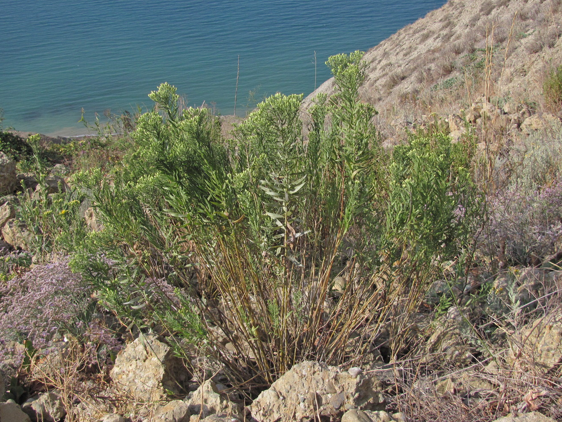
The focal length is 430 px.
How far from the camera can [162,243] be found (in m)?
2.87

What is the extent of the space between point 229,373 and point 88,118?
62.9ft

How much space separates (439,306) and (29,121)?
20.5 metres

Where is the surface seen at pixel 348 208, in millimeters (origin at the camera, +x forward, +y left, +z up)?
(2088, -330, 15)

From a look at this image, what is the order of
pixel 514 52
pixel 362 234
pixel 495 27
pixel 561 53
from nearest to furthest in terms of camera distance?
pixel 362 234 → pixel 561 53 → pixel 514 52 → pixel 495 27

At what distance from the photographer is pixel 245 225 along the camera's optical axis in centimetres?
219

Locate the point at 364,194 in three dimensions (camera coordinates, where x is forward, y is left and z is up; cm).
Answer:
(217, -42, 8)

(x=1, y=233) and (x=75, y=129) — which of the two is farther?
(x=75, y=129)

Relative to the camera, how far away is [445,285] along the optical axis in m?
3.04

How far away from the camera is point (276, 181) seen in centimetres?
200

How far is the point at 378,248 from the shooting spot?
225cm

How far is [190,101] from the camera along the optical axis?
18955 mm

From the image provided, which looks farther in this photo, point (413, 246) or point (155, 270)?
point (155, 270)

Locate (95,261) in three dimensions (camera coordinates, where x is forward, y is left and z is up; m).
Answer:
(2.30, 1.00, -0.27)

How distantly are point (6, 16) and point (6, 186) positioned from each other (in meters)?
45.5

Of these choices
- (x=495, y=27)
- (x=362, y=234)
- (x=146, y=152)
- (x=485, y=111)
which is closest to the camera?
(x=146, y=152)

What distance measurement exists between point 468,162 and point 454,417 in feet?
8.32

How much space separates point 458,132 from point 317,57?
2071 centimetres

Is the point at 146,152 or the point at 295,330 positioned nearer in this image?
the point at 146,152

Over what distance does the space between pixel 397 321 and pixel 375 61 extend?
2119 centimetres

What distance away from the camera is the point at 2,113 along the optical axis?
9.15 metres

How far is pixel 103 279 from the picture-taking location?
2362 mm

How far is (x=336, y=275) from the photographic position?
2.73m
